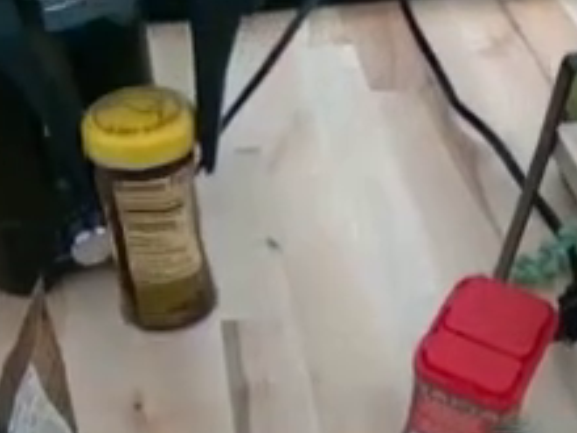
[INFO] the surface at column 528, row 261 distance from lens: 51.5 centimeters
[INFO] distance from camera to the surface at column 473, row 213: 55.9 centimeters
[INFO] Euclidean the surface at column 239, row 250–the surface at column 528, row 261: 16.9 centimeters
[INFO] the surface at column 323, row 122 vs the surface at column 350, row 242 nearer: the surface at column 350, row 242
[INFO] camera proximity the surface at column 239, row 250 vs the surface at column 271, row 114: the surface at column 239, row 250
